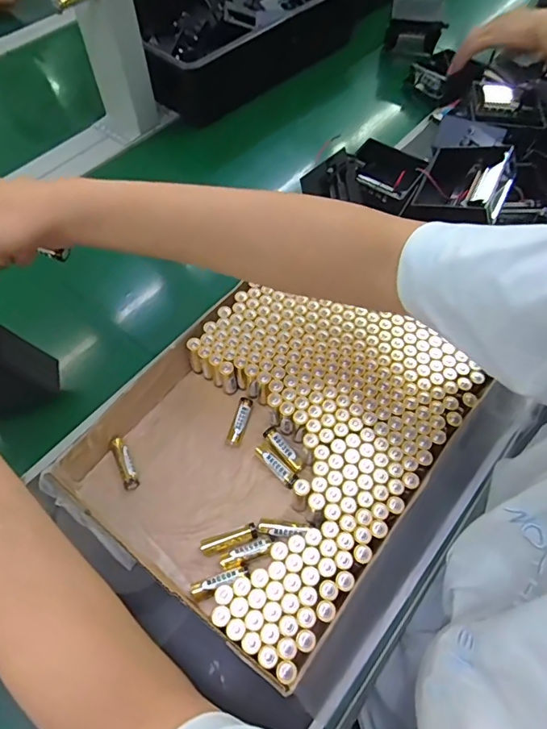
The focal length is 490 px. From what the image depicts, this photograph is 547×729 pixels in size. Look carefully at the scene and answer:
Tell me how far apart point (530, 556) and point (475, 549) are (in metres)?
0.052

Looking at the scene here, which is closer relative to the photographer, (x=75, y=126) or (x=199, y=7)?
(x=199, y=7)

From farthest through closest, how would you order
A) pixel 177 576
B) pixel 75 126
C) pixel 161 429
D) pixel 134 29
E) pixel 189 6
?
pixel 75 126
pixel 189 6
pixel 134 29
pixel 161 429
pixel 177 576

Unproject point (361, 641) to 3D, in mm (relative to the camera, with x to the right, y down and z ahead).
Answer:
(72, 225, 397)

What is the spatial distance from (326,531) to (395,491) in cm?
6.6

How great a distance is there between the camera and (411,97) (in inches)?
30.95

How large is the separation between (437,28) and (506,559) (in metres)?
0.849

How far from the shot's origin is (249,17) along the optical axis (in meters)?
0.857

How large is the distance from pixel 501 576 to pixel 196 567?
23.7 cm

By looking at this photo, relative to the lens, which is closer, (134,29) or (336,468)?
(336,468)

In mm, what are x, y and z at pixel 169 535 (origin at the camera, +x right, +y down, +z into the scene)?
(-91, 150, 426)

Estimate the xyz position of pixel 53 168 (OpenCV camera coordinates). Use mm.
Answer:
(-347, -310, 770)

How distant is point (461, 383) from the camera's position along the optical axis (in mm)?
451

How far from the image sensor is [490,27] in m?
0.650

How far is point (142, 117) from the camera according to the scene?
724mm

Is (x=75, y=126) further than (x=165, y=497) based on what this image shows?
Yes

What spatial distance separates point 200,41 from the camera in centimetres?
84.4

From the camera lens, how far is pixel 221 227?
1.202 ft

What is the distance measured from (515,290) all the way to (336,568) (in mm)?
234

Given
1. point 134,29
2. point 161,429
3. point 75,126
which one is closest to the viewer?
point 161,429

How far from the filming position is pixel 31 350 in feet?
1.530

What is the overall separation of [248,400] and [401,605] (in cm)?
22.5

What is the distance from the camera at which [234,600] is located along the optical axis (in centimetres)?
35.8
